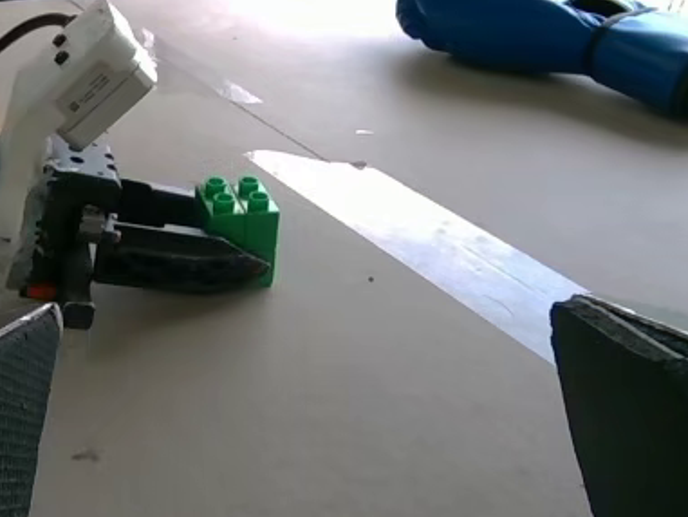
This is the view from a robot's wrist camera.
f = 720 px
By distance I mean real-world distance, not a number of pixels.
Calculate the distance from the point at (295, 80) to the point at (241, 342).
296 millimetres
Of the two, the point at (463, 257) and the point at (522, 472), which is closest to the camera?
the point at (522, 472)
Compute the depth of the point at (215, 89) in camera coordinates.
509 millimetres
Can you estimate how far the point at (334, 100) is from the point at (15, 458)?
448 millimetres
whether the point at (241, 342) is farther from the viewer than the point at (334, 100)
no
